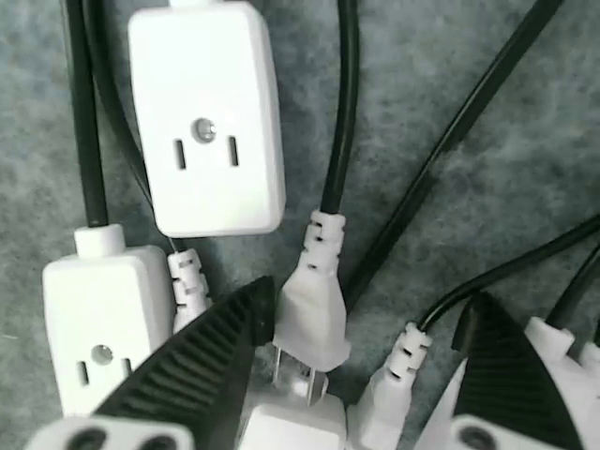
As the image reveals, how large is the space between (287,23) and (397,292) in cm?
7.9

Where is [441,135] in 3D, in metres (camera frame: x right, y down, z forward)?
(0.035, -0.024, 0.112)

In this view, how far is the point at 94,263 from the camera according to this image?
0.106 metres

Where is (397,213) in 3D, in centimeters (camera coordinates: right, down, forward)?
(2.4, -0.3, 11.4)

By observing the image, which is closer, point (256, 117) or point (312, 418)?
point (256, 117)

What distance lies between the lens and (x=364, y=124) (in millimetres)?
111

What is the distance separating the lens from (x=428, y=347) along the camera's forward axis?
0.128 meters

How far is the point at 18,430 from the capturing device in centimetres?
13.9

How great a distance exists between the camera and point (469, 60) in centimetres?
10.7

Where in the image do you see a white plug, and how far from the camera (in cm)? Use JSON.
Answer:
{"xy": [314, 320], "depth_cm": 11.2}

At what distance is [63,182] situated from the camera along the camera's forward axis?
118mm

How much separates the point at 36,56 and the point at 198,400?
0.318 feet

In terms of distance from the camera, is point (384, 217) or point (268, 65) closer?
point (268, 65)

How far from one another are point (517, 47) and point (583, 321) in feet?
0.259

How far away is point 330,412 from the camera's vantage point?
0.119m

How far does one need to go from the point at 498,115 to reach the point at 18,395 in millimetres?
167

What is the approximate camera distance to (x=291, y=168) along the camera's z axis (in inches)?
4.52
